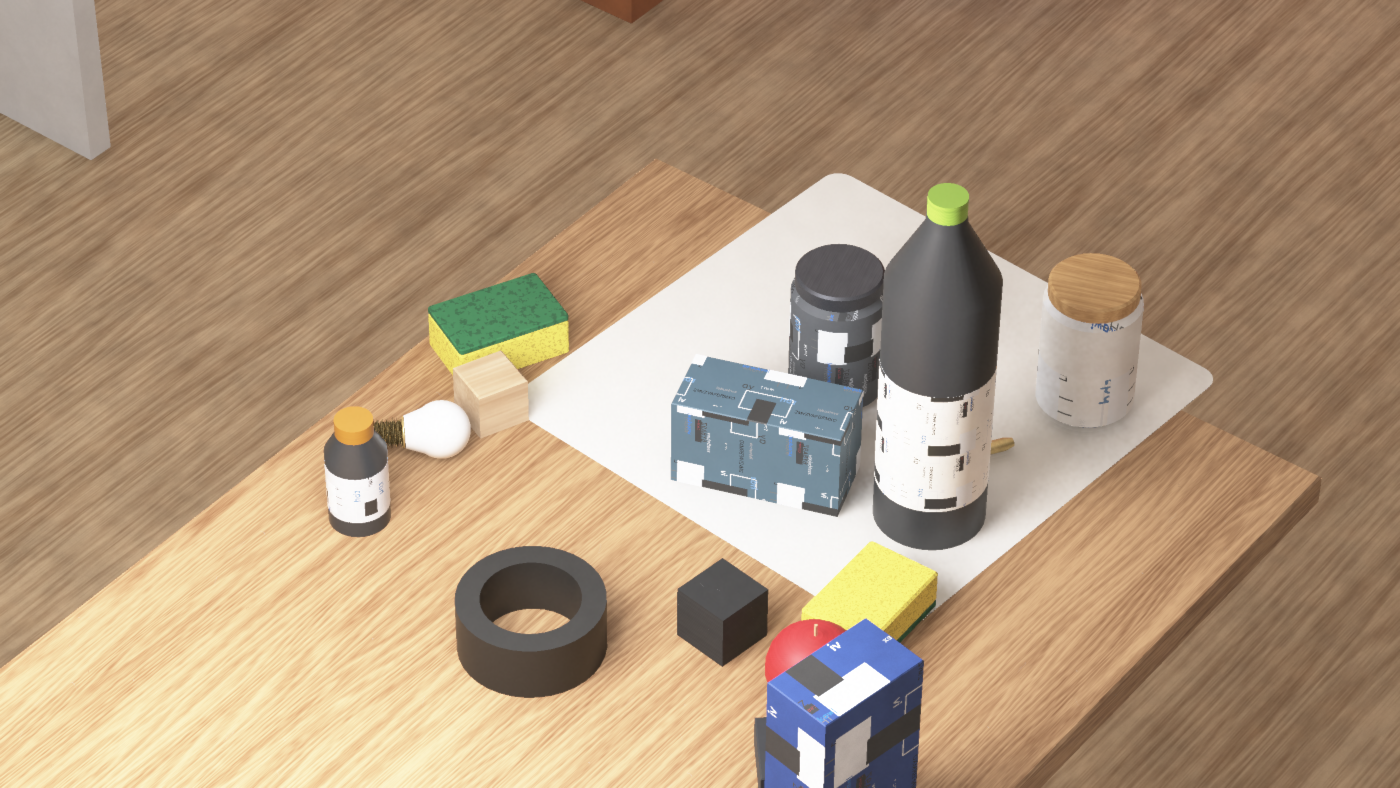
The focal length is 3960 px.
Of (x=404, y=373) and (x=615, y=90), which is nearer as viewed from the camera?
(x=404, y=373)

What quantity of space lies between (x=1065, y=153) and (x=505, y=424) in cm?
168.0

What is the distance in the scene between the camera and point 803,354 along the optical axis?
3.13 m

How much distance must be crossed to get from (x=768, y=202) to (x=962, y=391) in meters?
1.69

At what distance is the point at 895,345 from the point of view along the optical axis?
292.9 cm

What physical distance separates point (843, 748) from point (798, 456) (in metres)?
0.39

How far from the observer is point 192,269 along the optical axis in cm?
450.8

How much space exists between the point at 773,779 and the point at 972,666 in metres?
0.25

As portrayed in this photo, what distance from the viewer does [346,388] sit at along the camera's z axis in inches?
171.43

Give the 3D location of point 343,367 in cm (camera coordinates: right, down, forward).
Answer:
(-39.4, -2.9, 438.1)

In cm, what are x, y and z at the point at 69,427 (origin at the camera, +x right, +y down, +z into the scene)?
(-68.4, 3.6, 430.2)

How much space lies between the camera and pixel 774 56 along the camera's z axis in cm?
482.6

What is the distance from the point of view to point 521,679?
9.539ft

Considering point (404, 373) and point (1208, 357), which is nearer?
point (404, 373)

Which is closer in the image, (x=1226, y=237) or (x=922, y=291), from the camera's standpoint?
(x=922, y=291)

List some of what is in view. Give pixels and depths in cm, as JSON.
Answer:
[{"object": "sponge", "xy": [877, 592], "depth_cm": 295.5}, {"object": "cube", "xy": [491, 393], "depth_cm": 311.2}]

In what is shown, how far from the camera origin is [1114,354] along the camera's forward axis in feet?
10.16

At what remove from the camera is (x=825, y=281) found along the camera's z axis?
3097mm
